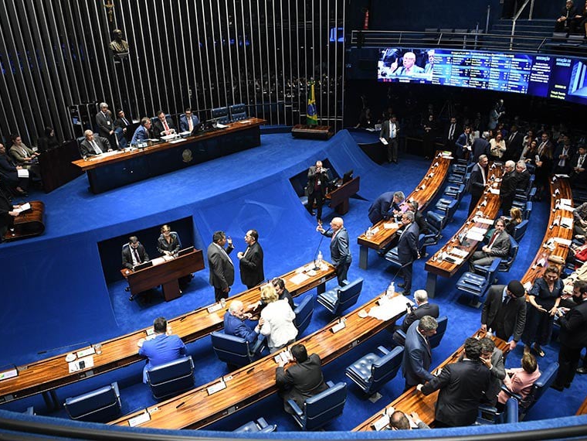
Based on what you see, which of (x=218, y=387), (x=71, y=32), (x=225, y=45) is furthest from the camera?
(x=225, y=45)

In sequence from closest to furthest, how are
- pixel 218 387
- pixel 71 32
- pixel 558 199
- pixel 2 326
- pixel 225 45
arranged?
pixel 218 387
pixel 2 326
pixel 558 199
pixel 71 32
pixel 225 45

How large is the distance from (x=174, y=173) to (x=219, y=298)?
17.3 feet

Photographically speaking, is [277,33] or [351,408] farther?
[277,33]

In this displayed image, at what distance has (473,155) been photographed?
12642mm

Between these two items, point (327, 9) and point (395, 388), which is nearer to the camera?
point (395, 388)

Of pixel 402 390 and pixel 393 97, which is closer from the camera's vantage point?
pixel 402 390

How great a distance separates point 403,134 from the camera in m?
16.5

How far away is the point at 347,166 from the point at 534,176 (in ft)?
16.8

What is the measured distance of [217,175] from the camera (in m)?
11.9

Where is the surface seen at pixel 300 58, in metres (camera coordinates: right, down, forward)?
(0.24, -5.88, 16.73)

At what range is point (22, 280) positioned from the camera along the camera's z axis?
8210mm

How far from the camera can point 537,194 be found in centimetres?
1220

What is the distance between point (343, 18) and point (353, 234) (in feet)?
29.2

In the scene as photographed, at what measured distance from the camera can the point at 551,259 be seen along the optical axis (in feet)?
20.5

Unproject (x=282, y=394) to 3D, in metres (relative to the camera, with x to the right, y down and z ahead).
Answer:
(-0.13, 2.07, 5.51)

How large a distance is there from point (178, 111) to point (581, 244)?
486 inches

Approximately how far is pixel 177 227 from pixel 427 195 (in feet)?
19.5

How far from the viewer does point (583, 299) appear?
5633mm

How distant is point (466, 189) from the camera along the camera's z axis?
38.7 ft

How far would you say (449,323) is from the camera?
781 centimetres

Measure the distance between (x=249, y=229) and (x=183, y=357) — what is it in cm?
470

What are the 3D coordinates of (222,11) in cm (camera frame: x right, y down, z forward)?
(-234, -693, 1535)
